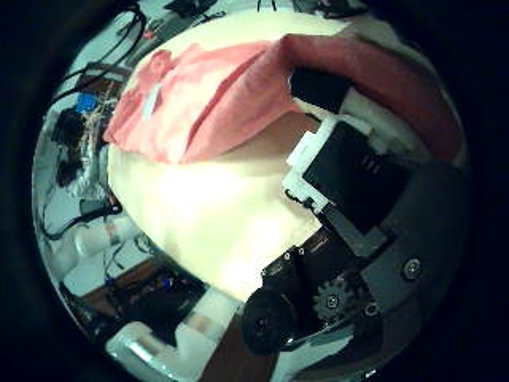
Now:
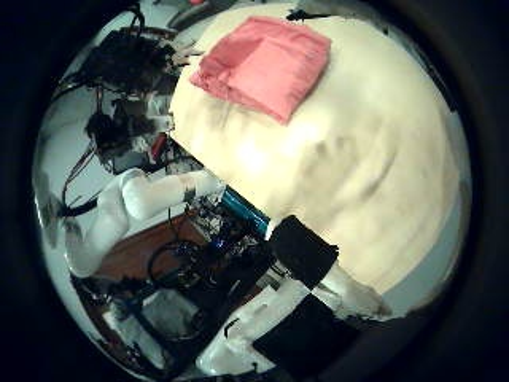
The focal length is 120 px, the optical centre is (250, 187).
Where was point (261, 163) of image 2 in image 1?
[147, 207]
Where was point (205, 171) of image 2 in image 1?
[127, 217]
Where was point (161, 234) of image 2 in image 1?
[132, 281]
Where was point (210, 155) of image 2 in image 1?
[127, 203]
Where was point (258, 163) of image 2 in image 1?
[146, 207]
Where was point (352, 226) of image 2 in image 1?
[227, 260]
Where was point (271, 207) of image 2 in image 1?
[167, 245]
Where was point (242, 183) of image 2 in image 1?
[145, 226]
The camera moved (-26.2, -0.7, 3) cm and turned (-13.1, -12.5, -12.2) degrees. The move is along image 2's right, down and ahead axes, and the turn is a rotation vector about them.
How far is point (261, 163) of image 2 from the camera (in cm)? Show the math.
Same point in image 1: (147, 207)
Lens distortion: too large to triangulate
Depth by eye ≈ 31.1 cm
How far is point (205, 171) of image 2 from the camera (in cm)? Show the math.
Same point in image 1: (127, 217)
Lens distortion: too large to triangulate
Depth by eye ≈ 42.6 cm
